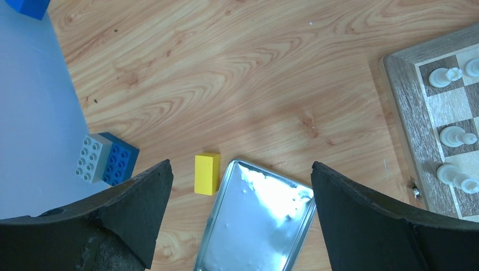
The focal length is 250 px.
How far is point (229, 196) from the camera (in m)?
0.325
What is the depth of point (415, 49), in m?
0.232
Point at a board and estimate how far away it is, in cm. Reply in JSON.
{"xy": [431, 108], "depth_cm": 23.3}
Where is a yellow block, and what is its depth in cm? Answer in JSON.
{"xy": [207, 160], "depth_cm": 30.5}
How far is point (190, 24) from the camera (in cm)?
31.8
